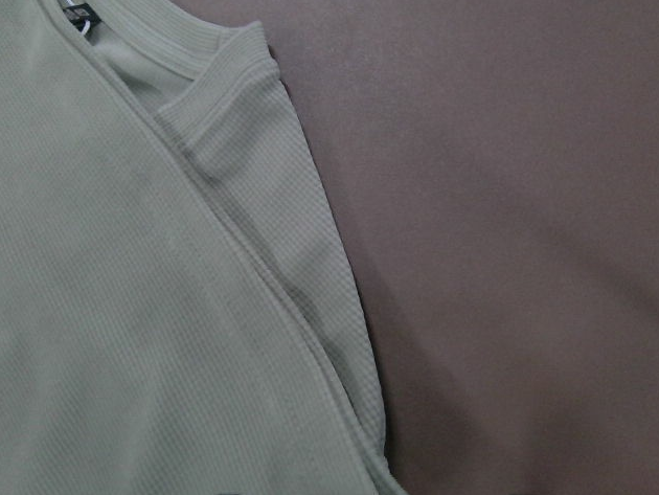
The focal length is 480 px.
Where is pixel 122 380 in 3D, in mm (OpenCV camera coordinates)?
(-77, 50, 182)

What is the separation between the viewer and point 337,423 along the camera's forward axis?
15.6cm

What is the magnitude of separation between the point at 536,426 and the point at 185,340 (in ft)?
0.403

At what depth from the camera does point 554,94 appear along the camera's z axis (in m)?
0.167

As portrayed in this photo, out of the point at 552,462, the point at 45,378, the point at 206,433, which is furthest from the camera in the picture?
the point at 45,378

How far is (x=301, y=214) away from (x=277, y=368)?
0.183 feet

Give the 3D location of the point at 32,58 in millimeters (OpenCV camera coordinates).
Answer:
(-138, -88, 224)

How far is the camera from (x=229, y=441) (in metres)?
0.169

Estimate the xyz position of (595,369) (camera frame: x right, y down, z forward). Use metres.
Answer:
(0.083, 0.038, 0.150)

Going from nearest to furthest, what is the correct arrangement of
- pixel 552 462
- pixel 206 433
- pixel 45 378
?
pixel 552 462
pixel 206 433
pixel 45 378

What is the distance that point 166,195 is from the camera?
19.2 centimetres

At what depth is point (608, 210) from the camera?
0.157m

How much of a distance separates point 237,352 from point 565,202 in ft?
0.405

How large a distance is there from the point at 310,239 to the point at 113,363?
0.089m

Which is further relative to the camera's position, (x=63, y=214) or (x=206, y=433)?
(x=63, y=214)

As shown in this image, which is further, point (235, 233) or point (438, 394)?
point (235, 233)

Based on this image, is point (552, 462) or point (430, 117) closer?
point (552, 462)

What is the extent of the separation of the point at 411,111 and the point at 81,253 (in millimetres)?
144

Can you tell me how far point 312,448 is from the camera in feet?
0.520

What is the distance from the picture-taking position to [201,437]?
17.1 cm

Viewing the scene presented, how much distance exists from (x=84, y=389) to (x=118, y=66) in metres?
0.137

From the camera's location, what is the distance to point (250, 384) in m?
0.170

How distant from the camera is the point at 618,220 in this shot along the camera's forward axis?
155mm
